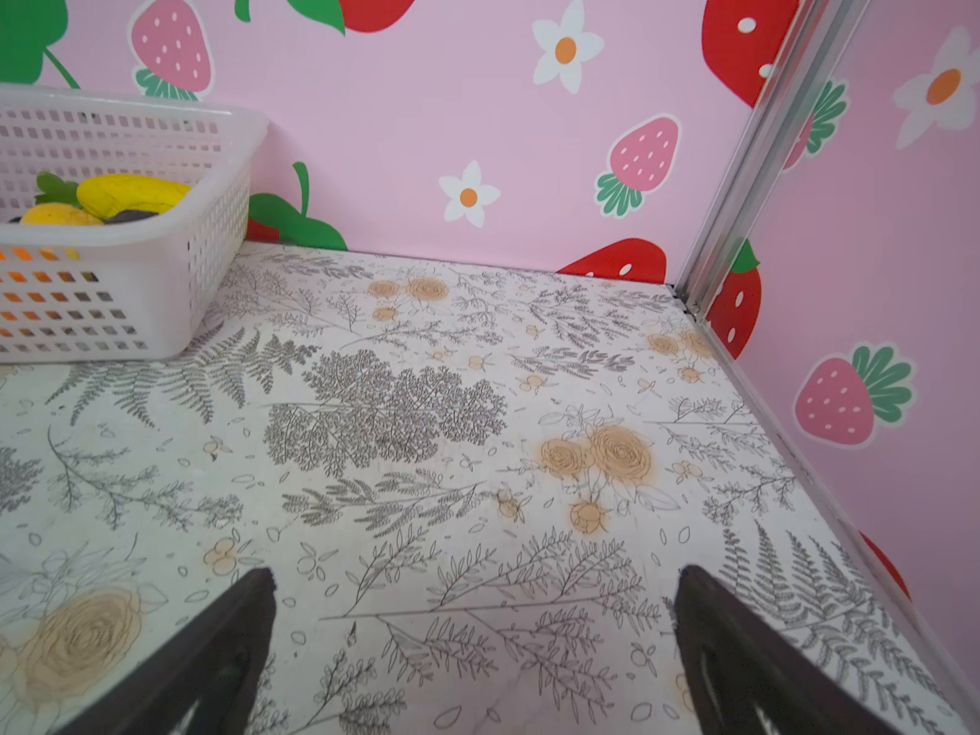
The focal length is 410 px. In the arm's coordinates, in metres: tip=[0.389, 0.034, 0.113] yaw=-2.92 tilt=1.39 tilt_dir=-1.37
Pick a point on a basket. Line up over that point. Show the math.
Basket: at (2, 292)
Going straight down, the gripper lands at: (438, 734)
Gap right in the picture ~ -0.250 m
Gap up in the picture ~ 0.154 m
Picture right, in the arm's axes = (cos(yaw), sin(yaw)) = (cos(-2.92), sin(-2.92)) = (-0.976, -0.220)
Picture up, in the arm's axes = (-sin(yaw), cos(yaw)) = (0.220, -0.976)
Move = gap right * picture right + gap up * picture up = -0.250 * (-0.976, -0.220) + 0.154 * (0.220, -0.976) = (0.278, -0.095) m
New position = tip + move = (0.389, 0.034) + (0.278, -0.095) = (0.667, -0.061) m
Length of the move = sqrt(0.278**2 + (-0.095)**2) = 0.294 m
Lined up before the move (within 0.02 m)? 0.294 >= 0.02, so no
